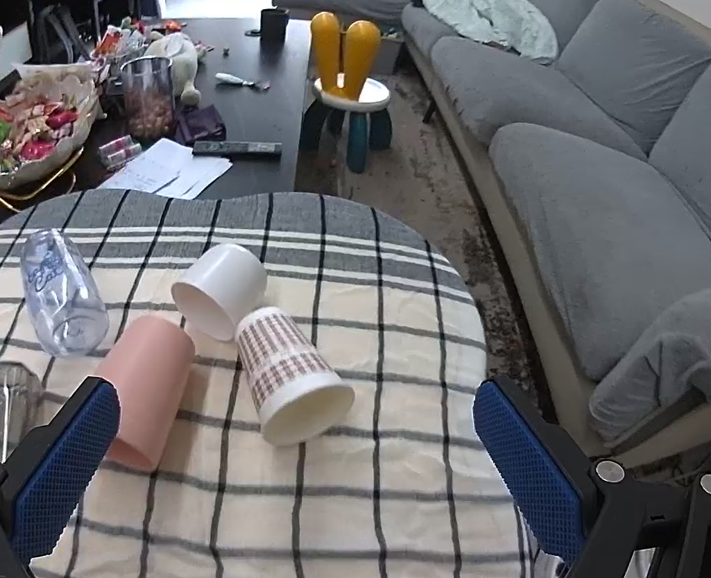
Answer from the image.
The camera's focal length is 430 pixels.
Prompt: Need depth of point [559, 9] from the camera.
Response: It's 153.2 centimetres away.

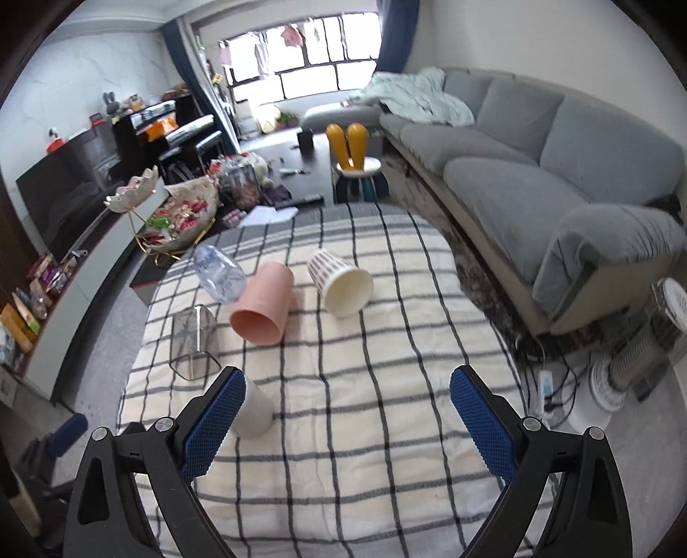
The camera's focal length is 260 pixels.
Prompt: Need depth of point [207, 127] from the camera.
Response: It's 225.4 centimetres away.

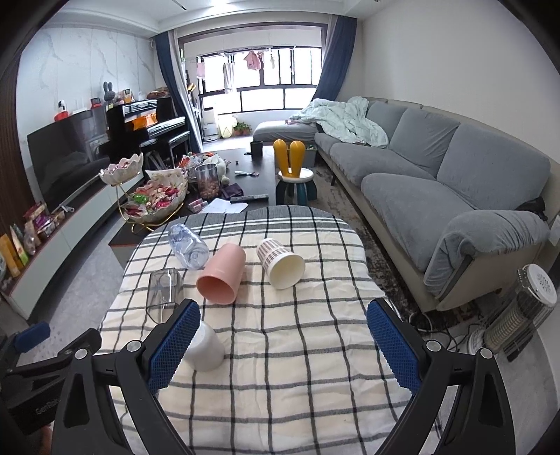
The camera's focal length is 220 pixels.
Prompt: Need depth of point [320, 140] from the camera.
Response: It's 200.4 centimetres away.

